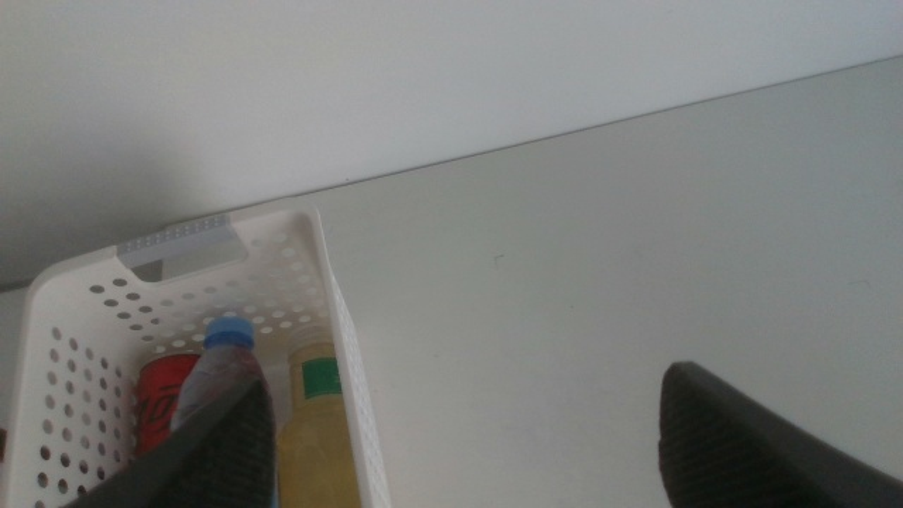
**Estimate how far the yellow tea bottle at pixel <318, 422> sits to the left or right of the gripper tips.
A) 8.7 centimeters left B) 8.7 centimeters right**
A

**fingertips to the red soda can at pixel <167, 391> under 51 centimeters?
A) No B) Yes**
B

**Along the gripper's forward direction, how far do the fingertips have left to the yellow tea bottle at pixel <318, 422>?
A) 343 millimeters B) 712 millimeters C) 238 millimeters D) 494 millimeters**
C

